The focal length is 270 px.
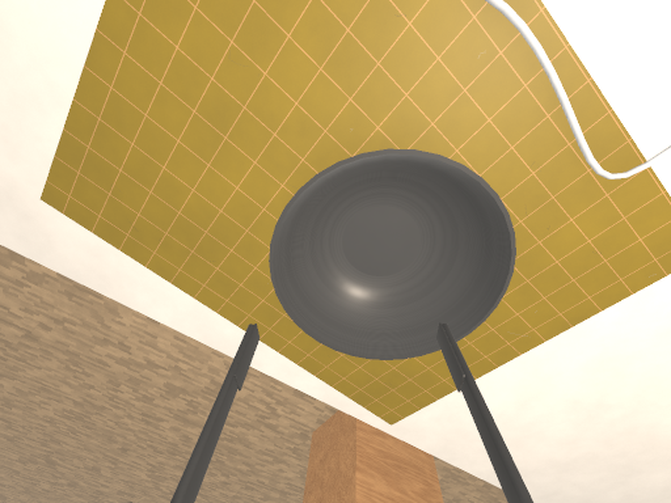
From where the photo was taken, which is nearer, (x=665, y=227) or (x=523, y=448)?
(x=665, y=227)

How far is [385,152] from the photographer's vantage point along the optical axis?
167mm

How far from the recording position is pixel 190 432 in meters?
1.707

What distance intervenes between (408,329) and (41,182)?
1.253 ft

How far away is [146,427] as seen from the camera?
1717mm

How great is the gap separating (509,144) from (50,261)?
0.478 meters

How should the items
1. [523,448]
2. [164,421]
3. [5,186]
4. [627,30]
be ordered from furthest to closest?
[164,421] → [523,448] → [5,186] → [627,30]

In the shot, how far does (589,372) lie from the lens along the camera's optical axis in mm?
321

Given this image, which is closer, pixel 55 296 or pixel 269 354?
pixel 269 354

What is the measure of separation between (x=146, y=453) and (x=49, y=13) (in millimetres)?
2547

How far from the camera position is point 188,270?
0.295 metres

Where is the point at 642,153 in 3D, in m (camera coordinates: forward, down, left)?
(0.213, -0.077, -0.242)

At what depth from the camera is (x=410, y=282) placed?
27.2cm

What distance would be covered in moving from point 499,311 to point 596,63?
0.220 metres

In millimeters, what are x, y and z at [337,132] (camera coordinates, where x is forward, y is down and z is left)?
(221, -97, -2)

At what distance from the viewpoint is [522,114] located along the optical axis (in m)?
0.206

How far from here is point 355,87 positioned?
206mm
